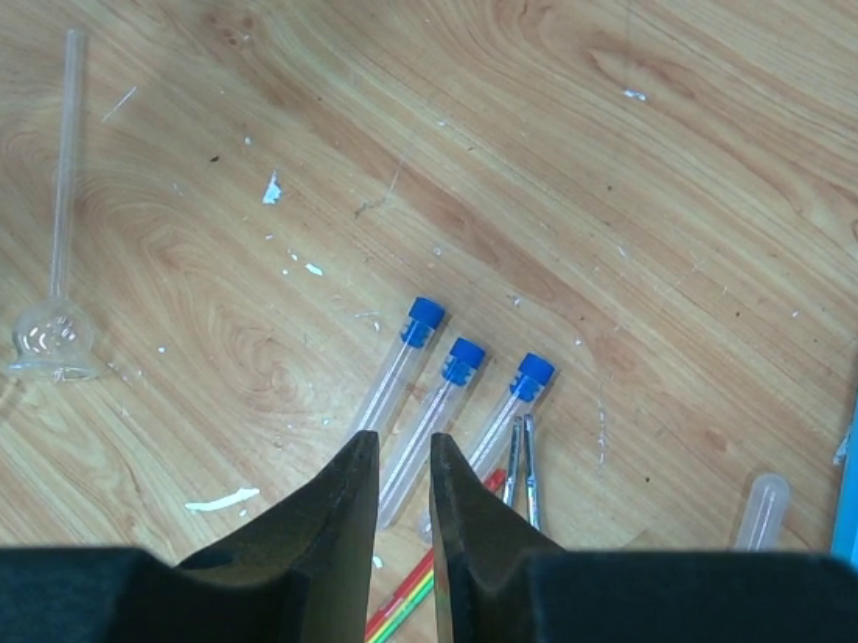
Prompt: Scanning upward from the bottom edge of the image, which of the blue-capped test tube at pixel 535,371 or the small tube at pixel 760,528 do you hit last?
Response: the blue-capped test tube

Prompt: If the blue-capped test tube at pixel 535,371 were shoved sideways into the small tube at pixel 760,528, which side of the blue-capped test tube at pixel 535,371 would take the hit, left or right, as the camera sees it?
Response: right

Prompt: If the small tube at pixel 760,528 drifted to the right in the image, would it gain clearance from the blue-capped test tube at pixel 535,371?
Response: yes

